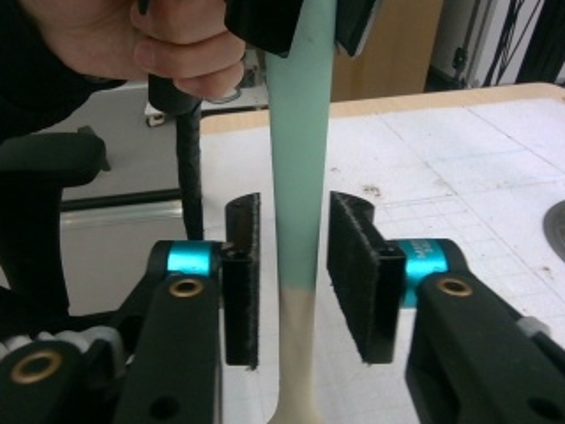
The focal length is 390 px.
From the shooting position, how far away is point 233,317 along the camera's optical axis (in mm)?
83

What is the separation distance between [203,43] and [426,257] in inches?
5.38

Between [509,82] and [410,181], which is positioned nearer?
[410,181]

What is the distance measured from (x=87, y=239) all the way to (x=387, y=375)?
133.9 centimetres

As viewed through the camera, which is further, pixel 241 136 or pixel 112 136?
pixel 112 136

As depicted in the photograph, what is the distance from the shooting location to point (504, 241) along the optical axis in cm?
33.3

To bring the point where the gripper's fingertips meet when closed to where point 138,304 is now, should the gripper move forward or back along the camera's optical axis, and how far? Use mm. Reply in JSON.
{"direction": "back", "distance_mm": 37}

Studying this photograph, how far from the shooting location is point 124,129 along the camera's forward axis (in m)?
2.084

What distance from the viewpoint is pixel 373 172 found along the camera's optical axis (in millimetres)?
425

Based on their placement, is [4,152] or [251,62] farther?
[251,62]

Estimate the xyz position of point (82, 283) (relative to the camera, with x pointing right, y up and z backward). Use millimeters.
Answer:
(-629, -225, -1161)

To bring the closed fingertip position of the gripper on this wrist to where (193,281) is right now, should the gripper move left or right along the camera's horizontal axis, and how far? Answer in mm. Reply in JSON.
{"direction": "left", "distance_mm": 18}

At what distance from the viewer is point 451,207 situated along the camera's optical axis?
371 millimetres

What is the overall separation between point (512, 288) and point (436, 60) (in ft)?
7.969

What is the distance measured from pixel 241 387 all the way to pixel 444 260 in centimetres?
18.6

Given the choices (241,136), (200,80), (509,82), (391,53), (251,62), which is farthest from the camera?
(251,62)

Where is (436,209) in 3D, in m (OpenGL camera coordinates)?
(0.144, 0.002, -0.370)

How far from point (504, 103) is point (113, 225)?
127.0 centimetres

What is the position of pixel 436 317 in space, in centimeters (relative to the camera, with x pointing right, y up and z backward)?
(2.6, -1.8, -6.6)

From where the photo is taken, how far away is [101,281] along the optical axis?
1.164 m

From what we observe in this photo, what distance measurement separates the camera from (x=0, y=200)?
362 millimetres

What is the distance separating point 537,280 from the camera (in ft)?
0.980

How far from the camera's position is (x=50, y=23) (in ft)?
0.595

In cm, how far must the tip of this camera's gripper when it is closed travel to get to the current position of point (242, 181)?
30.8

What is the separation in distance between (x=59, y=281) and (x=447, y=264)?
1.671 ft

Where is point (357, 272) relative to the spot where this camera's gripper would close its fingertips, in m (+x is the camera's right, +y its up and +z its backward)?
(0.016, -0.007, 0.025)

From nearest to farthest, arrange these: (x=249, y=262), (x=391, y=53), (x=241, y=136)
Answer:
(x=249, y=262) → (x=241, y=136) → (x=391, y=53)
